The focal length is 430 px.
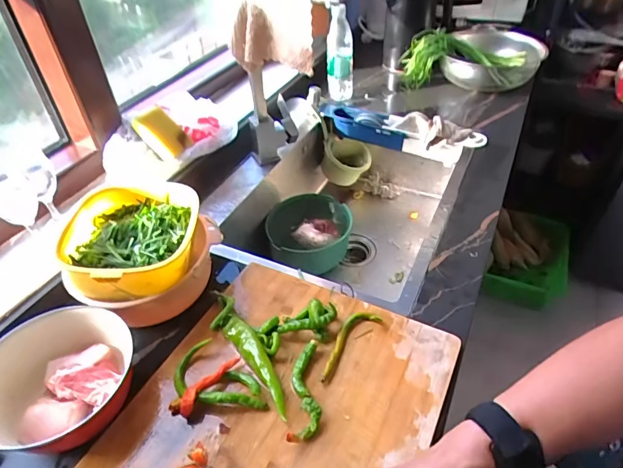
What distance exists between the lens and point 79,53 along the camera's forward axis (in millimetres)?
736

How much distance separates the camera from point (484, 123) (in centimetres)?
101.1

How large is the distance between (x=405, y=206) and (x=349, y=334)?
1.981 ft

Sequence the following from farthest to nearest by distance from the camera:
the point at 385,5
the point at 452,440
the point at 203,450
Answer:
the point at 385,5 > the point at 203,450 > the point at 452,440

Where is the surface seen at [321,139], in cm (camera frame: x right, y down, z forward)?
(2.5, -24.1, 110.1)

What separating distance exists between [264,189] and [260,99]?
7.73 inches

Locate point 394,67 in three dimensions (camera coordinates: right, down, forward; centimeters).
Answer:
(23.5, -47.0, 122.5)

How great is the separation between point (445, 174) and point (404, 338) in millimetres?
625

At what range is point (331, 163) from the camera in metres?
1.092

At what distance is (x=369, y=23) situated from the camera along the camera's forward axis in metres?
1.412

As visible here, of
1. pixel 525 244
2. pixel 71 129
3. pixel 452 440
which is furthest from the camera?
pixel 525 244

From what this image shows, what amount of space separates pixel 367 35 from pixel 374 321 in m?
1.159

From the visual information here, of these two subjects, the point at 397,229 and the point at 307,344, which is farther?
the point at 397,229

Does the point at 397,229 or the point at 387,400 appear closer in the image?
the point at 387,400

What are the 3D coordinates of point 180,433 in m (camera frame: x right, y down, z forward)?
(-0.151, 0.229, 0.499)

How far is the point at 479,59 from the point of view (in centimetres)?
108.2

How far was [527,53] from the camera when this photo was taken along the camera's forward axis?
3.525 feet

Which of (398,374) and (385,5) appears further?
(385,5)

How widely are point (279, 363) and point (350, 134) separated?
0.688 meters

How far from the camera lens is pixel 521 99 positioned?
1071 mm

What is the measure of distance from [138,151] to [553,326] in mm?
1297

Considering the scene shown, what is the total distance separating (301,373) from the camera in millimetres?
542

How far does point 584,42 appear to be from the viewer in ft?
4.101
